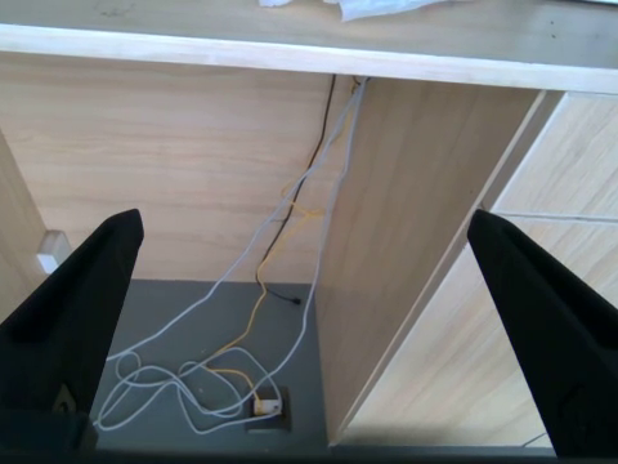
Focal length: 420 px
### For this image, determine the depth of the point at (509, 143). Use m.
0.393 m

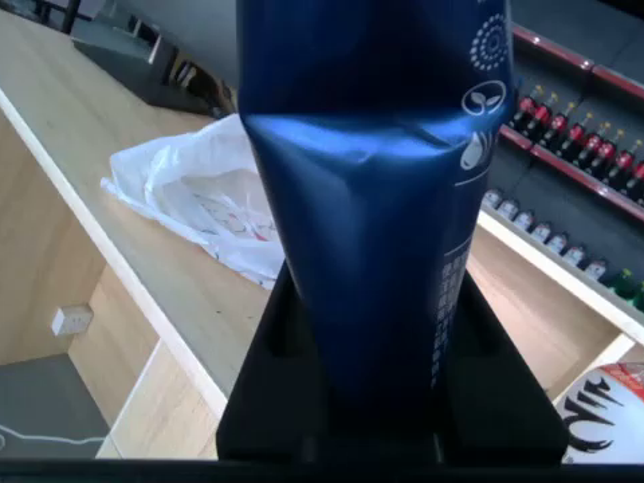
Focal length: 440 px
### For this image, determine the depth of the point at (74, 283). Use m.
1.265 m

